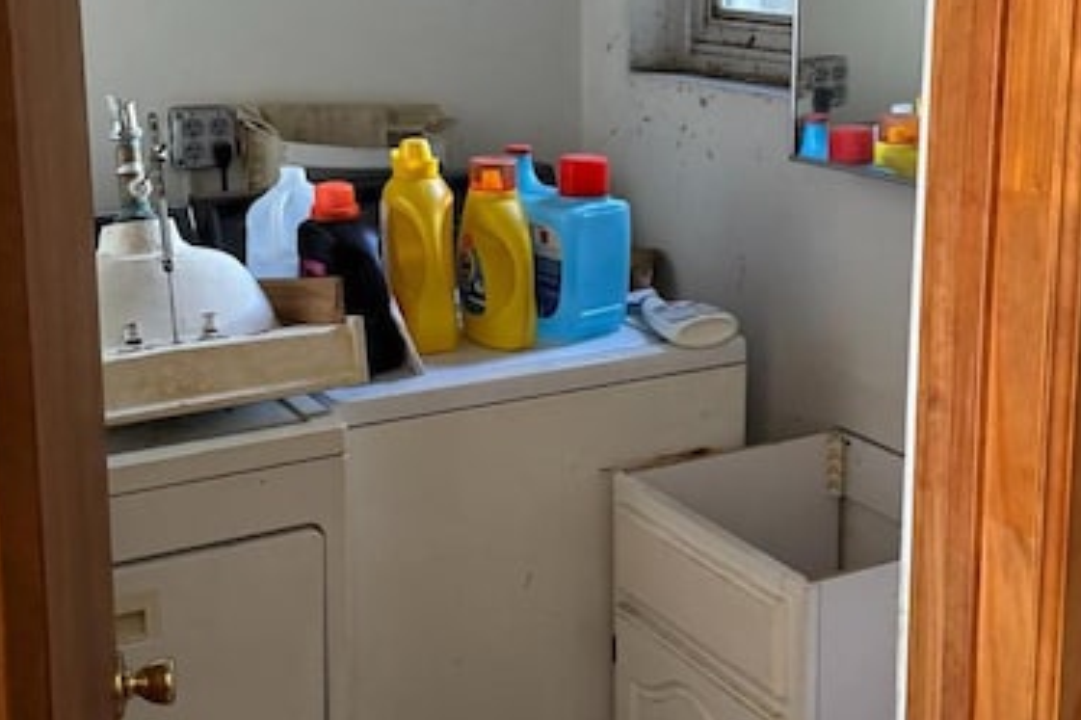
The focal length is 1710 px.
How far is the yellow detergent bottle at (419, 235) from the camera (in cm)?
237.3
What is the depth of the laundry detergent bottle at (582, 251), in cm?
241.4
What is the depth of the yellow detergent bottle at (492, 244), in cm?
237.3
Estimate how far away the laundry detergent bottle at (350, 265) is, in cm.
228.1
